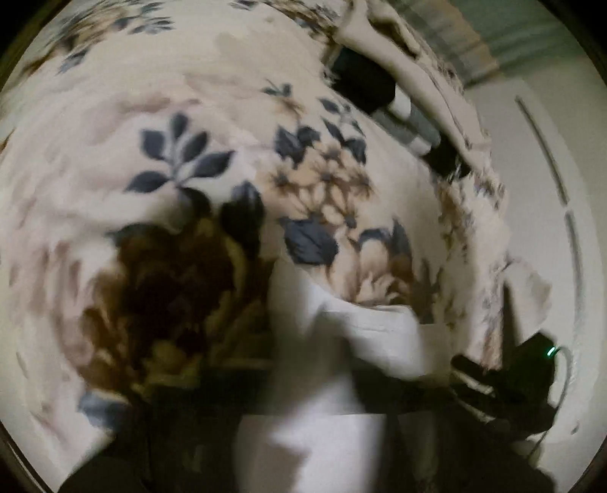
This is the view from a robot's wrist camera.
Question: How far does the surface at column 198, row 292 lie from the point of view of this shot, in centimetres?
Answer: Roughly 11.4 centimetres.

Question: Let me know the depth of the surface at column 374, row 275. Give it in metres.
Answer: About 0.193 metres from the camera.

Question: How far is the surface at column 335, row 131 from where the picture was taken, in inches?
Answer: It's 7.6 inches away.

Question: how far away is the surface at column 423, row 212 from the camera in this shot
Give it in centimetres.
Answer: Looks like 26.0 centimetres.

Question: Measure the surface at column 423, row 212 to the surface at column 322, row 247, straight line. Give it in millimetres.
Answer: approx 172 millimetres

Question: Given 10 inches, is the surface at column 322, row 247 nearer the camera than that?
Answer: yes

